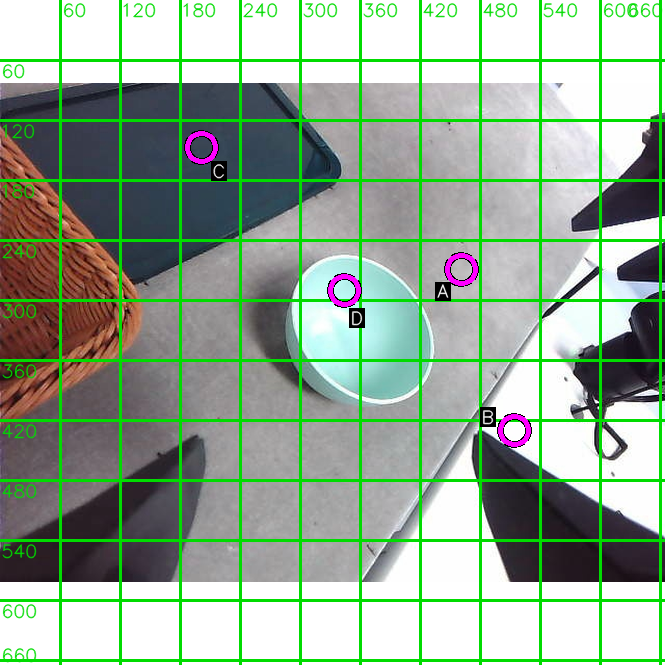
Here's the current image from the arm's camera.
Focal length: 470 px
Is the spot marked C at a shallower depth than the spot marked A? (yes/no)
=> Yes.
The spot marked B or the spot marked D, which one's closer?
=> The spot marked D.
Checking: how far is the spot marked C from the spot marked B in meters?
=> 0.39 m.
